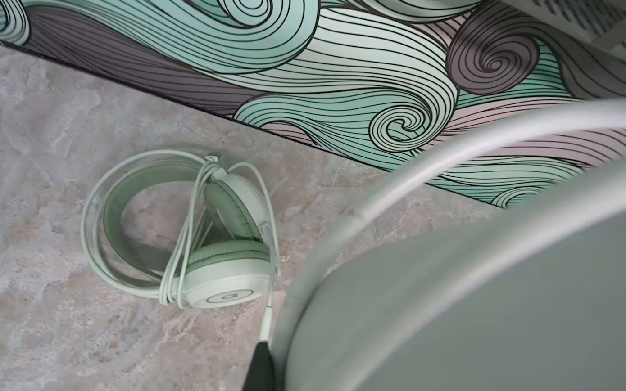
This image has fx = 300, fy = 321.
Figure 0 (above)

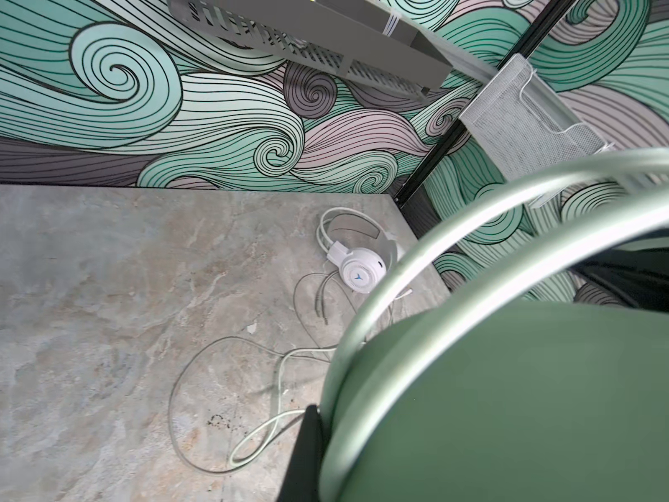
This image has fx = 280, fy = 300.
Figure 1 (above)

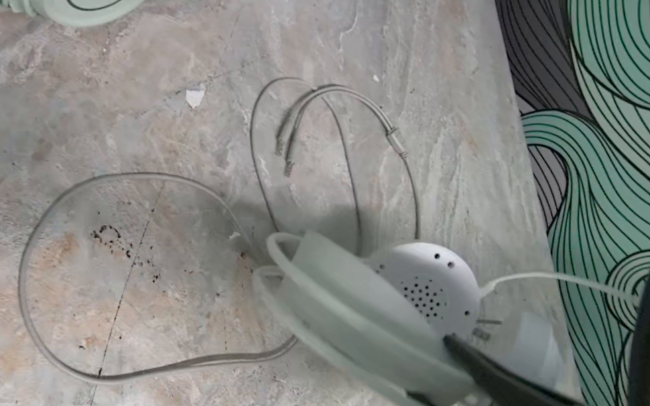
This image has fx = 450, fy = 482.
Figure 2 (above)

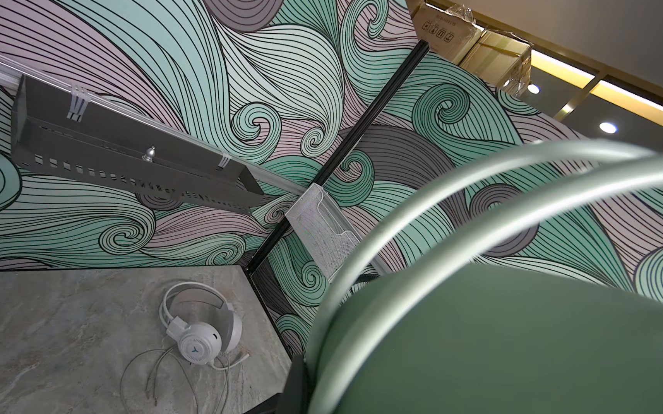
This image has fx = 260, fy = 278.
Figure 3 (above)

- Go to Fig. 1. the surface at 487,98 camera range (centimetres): 66.5
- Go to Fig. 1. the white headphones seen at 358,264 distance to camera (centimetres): 57.7
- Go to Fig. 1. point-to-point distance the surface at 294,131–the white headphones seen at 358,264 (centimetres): 30.9
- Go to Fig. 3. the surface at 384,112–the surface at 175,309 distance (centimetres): 83.5
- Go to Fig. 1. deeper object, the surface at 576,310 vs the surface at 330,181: surface at 330,181
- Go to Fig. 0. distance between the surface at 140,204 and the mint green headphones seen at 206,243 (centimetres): 13.3
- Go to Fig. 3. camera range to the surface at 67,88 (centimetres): 36.9
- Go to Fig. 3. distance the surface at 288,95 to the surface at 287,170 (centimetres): 22.6
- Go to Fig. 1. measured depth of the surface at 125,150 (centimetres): 49.8
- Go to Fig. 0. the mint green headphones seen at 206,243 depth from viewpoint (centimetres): 32.0
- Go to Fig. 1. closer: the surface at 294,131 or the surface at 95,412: surface at 95,412
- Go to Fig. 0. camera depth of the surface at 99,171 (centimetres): 37.5
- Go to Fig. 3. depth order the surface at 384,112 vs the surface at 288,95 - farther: surface at 384,112
